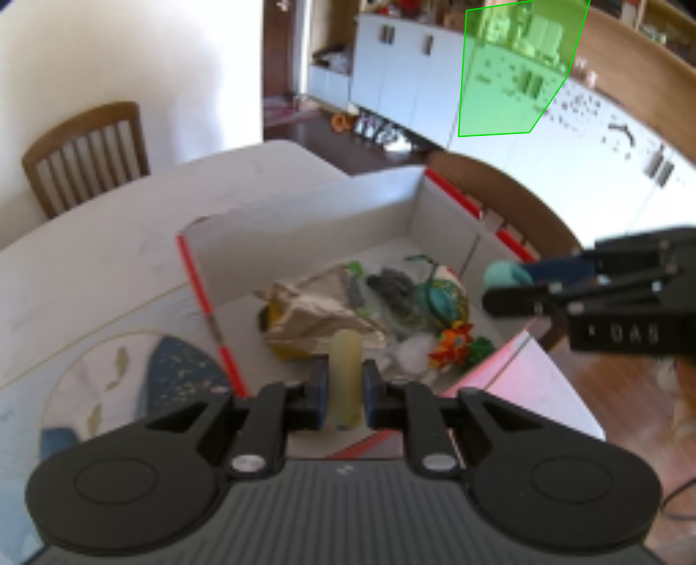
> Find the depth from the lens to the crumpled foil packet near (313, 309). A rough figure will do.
Roughly 230 mm.
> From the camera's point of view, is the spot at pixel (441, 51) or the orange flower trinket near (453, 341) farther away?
The spot at pixel (441, 51).
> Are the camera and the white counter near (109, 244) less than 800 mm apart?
Yes.
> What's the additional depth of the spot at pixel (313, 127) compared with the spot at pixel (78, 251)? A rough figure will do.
Roughly 2009 mm.
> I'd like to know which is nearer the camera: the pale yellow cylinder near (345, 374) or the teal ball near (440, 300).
The pale yellow cylinder.
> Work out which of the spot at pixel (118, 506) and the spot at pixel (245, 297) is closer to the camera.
The spot at pixel (118, 506).
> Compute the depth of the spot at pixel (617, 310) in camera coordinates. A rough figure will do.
Roughly 91 mm.
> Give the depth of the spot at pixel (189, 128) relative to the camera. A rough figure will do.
Roughly 1040 mm.
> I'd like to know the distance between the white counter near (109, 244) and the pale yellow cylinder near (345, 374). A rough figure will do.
Roughly 421 mm.
